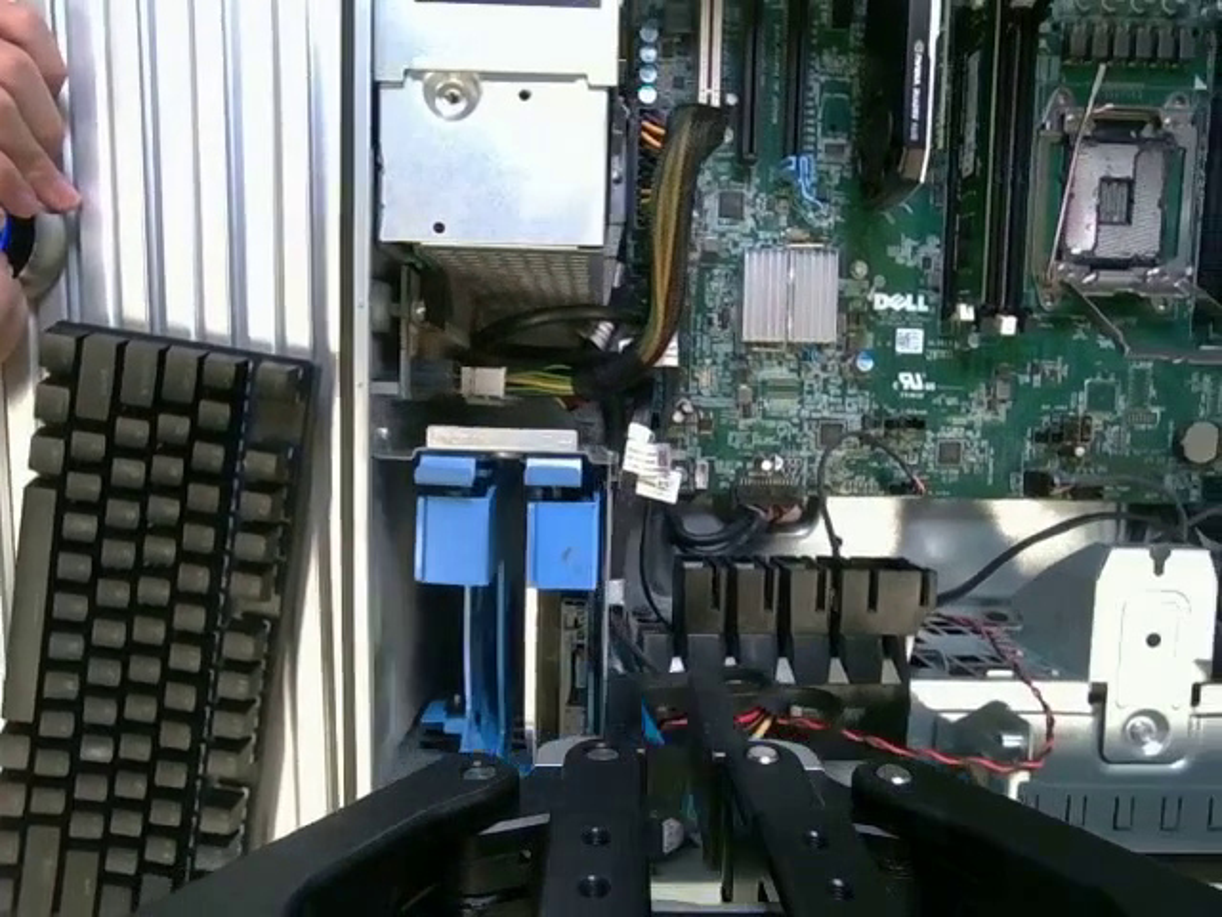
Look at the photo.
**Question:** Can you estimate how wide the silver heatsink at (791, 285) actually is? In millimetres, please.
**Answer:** 43 millimetres

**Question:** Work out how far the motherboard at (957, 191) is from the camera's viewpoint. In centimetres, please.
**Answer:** 34.8 centimetres

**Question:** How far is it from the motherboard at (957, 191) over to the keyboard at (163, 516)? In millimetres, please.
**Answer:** 401 millimetres

